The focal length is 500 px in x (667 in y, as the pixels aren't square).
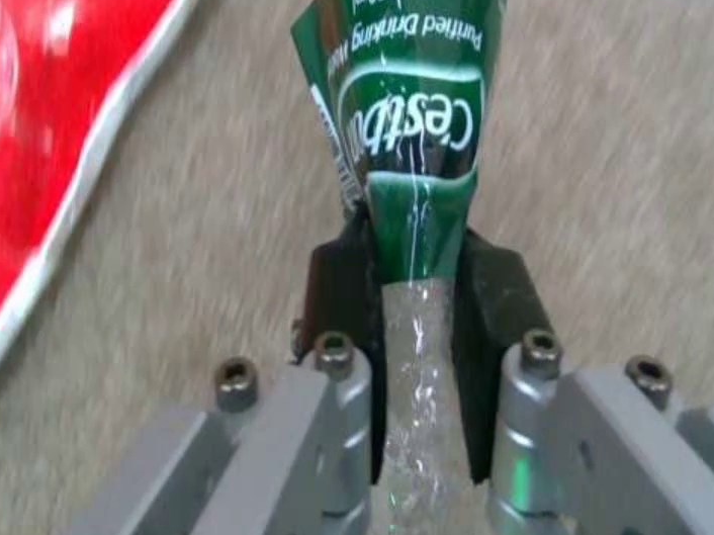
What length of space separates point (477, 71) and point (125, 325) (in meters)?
0.138

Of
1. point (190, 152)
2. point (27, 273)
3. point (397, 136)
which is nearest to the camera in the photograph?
point (397, 136)

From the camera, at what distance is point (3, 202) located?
0.154 meters

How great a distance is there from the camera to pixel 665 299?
210 mm

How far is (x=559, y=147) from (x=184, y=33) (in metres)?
0.160

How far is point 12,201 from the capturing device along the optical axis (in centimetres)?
15.6

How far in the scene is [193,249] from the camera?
0.185m

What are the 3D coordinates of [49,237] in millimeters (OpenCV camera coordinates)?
(-102, -8, 164)

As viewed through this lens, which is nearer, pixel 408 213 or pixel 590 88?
pixel 408 213

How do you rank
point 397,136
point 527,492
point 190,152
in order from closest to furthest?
point 527,492 → point 397,136 → point 190,152

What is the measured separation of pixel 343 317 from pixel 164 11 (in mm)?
124

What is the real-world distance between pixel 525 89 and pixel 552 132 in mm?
19

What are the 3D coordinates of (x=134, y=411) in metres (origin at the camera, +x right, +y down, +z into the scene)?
(-0.079, 0.038, 0.176)

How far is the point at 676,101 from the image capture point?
8.75 inches

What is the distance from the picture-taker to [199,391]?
0.179m

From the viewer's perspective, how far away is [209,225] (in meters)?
0.187

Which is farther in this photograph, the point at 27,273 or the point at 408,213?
the point at 27,273

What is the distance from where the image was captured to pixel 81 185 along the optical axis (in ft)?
0.552

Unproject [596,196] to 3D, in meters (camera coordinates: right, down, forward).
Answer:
(0.104, -0.023, 0.211)

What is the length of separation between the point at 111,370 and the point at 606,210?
20.3cm

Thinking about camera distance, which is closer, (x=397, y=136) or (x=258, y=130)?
(x=397, y=136)

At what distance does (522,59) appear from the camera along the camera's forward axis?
213 millimetres

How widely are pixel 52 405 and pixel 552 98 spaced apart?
21.6cm
